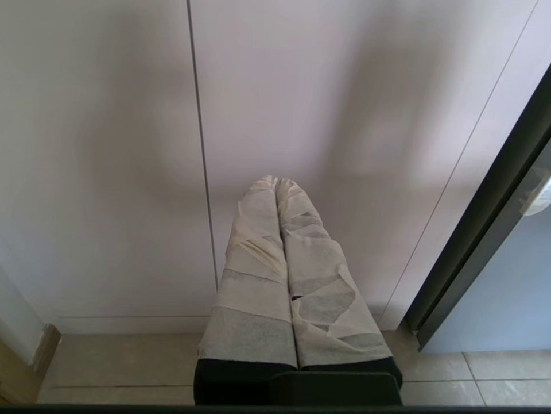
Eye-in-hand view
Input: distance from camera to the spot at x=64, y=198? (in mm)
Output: 691 millimeters
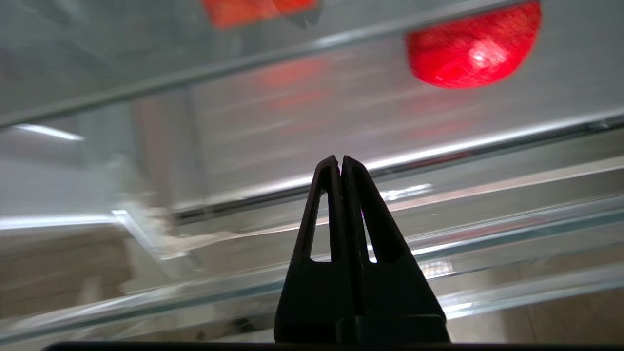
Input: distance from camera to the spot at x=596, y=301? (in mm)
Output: 1007 millimeters
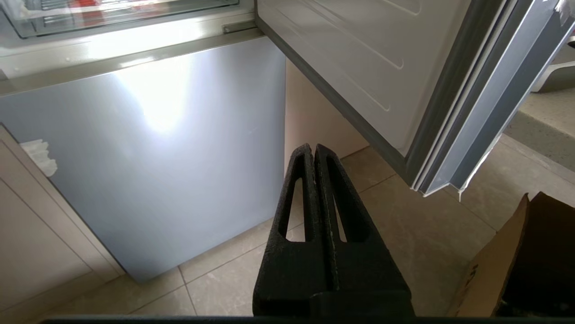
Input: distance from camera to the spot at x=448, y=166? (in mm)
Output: 344 millimeters
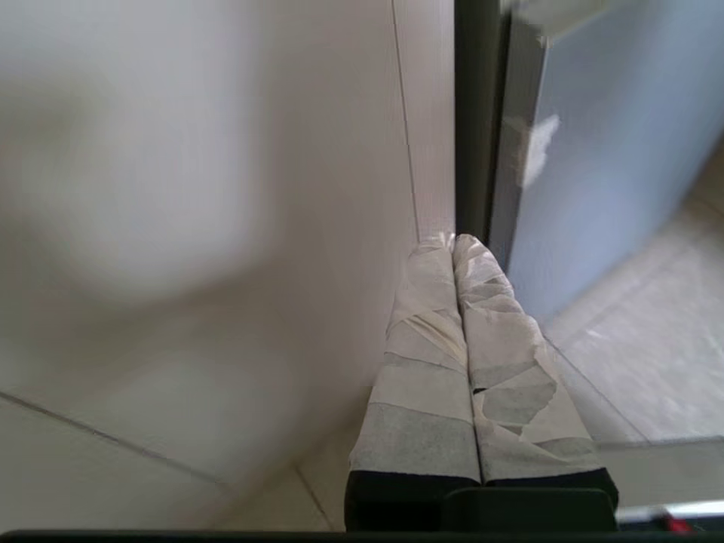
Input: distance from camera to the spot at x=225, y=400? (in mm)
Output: 697 millimeters
